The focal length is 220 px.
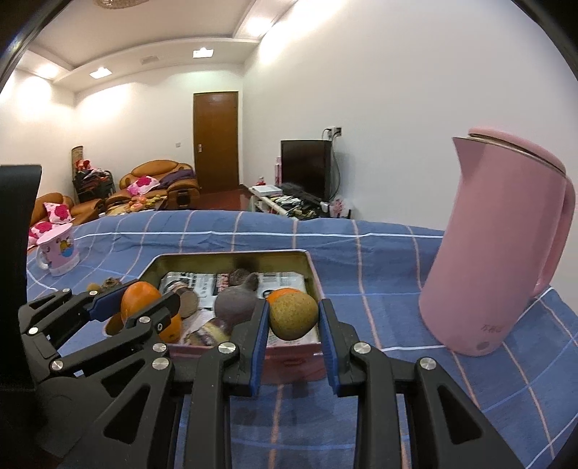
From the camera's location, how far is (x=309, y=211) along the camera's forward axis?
153.0cm

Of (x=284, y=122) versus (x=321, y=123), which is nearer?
(x=321, y=123)

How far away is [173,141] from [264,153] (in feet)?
6.55

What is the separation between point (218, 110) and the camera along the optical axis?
3.52 meters

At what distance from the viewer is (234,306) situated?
18.2cm

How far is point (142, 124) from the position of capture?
2.94 meters

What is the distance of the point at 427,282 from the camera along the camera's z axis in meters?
0.23

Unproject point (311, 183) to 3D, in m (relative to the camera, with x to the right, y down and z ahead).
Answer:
(0.158, -0.500, 1.667)

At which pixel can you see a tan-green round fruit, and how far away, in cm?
(293, 315), 10.5 cm

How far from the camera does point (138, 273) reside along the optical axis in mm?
289

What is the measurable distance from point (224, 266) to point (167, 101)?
446.5cm

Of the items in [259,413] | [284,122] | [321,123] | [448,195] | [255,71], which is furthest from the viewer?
[255,71]

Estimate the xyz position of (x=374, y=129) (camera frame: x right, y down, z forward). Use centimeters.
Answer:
(50.6, -72.6, 115.1)

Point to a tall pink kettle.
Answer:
[495, 245]

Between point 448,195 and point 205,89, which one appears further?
point 205,89

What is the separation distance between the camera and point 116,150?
2.88m

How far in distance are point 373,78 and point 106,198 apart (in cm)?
403.1

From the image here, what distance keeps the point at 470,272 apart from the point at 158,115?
4621 millimetres

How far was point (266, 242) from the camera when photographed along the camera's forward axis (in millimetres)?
312
